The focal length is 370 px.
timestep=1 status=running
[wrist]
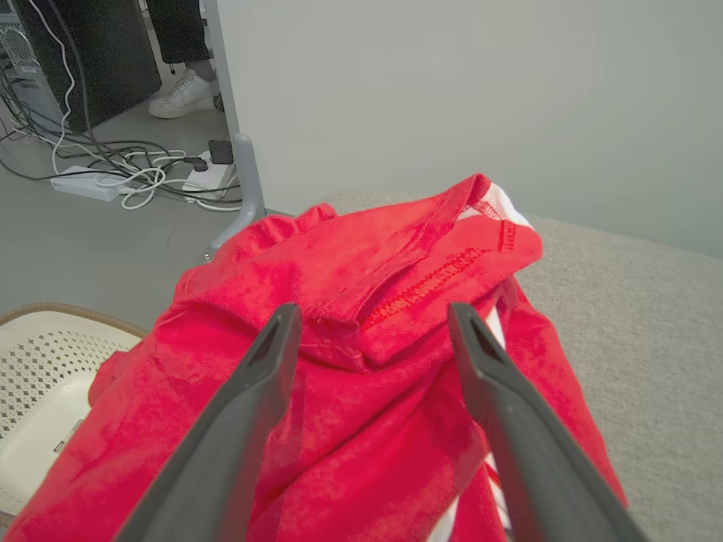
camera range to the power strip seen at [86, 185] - 1082 millimetres.
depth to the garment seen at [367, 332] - 118 millimetres.
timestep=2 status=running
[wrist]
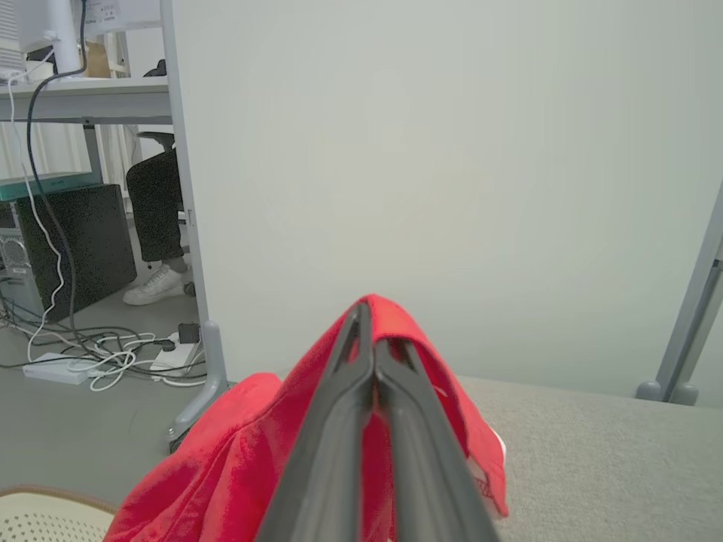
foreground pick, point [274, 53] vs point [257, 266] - Point [274, 53].
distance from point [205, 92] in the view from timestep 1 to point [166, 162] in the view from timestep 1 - 473 millimetres.
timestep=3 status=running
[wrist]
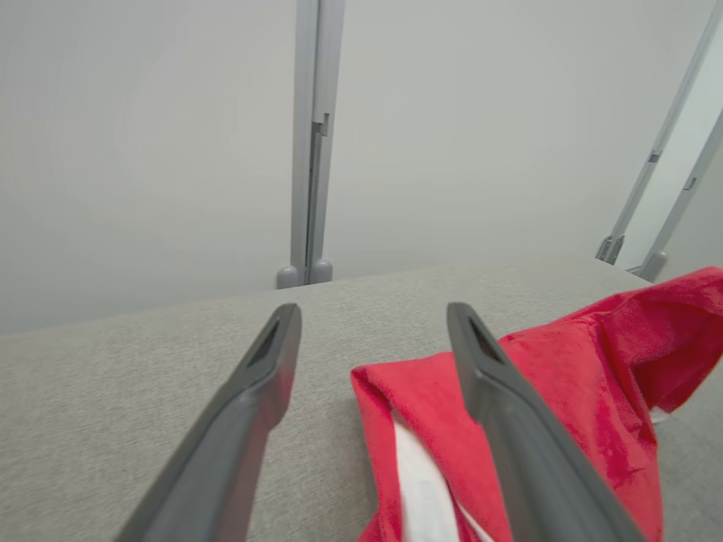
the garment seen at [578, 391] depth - 210 millimetres.
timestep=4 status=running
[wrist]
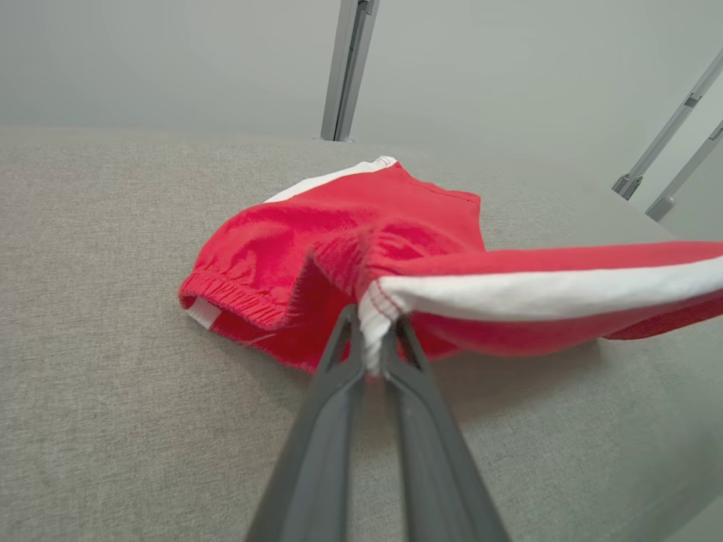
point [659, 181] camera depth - 1081 millimetres.
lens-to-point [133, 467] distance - 177 millimetres.
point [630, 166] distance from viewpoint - 1145 millimetres.
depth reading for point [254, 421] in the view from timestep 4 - 205 millimetres.
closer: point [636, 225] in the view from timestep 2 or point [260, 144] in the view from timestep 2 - Point [636, 225] in the view from timestep 2.
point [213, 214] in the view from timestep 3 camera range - 584 millimetres.
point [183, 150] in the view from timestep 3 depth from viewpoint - 526 millimetres.
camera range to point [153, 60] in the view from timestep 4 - 603 millimetres.
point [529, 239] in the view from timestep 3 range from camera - 942 millimetres.
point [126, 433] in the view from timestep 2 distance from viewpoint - 899 millimetres.
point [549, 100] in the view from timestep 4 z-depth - 891 millimetres.
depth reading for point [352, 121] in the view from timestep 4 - 791 millimetres.
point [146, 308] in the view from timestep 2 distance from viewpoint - 1596 millimetres.
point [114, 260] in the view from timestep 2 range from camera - 1761 millimetres.
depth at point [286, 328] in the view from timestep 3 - 94 millimetres.
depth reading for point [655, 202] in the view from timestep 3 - 1015 millimetres.
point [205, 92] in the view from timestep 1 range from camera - 1506 millimetres.
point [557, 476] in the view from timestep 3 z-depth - 56 millimetres.
